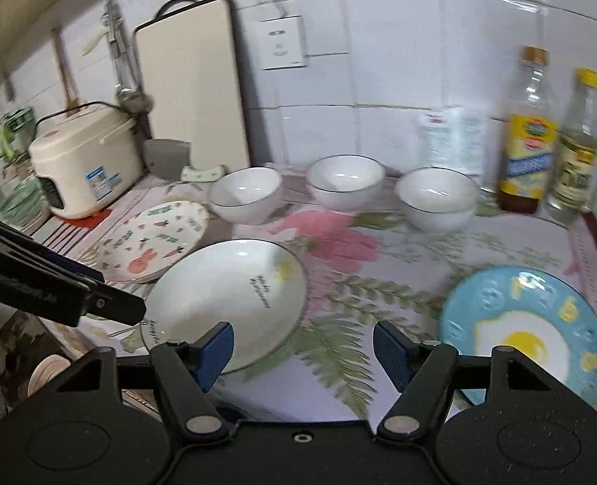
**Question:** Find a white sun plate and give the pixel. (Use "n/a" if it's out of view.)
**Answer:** (229, 296)

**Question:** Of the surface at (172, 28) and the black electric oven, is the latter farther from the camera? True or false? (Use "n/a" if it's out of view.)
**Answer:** n/a

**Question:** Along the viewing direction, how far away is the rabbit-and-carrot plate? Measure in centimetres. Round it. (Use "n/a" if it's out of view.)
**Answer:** about 53 cm

